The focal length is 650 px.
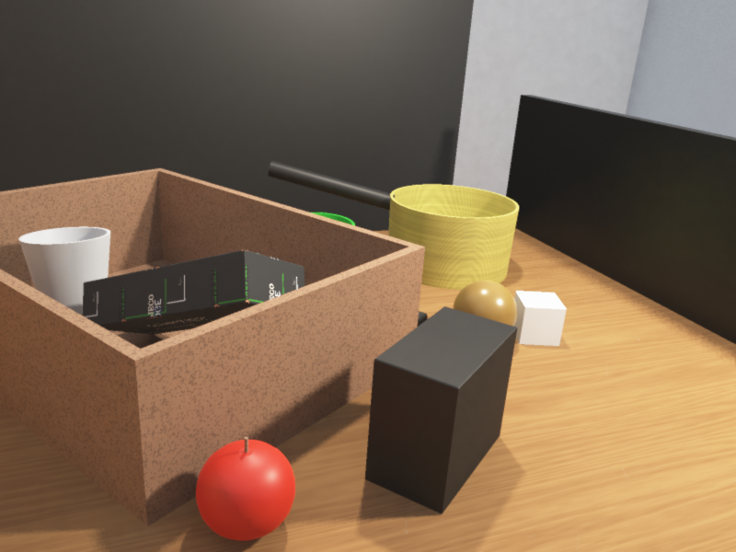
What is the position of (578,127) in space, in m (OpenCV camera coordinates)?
(0.302, -0.213, 0.933)

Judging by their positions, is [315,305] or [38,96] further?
[38,96]

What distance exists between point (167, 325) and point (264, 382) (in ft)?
0.554

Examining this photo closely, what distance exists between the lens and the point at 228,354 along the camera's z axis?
430 mm

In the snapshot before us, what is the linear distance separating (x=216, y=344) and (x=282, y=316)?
0.060 meters

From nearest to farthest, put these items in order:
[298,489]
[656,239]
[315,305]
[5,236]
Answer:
[298,489] → [315,305] → [5,236] → [656,239]

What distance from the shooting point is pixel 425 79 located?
1216 mm

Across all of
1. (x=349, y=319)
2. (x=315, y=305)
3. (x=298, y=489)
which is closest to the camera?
(x=298, y=489)

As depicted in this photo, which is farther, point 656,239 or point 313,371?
point 656,239

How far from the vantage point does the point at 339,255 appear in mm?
650

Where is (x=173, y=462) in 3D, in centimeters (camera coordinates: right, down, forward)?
(-12.5, 12.0, 41.7)

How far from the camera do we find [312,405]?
0.522m

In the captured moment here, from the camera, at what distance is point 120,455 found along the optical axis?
1.357ft

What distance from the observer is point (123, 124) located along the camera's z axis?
105.0cm

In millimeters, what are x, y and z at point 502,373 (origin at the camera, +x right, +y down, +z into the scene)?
(102, 74, 490)

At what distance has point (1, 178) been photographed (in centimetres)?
101.3

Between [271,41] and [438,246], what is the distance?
51.9 cm

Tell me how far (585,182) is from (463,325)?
20.73 inches

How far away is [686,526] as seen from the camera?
44.6cm

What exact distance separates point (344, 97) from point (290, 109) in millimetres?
103

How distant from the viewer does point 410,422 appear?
0.433 metres

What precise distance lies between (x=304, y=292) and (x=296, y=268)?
3.62 inches

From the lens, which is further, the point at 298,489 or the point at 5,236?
the point at 5,236
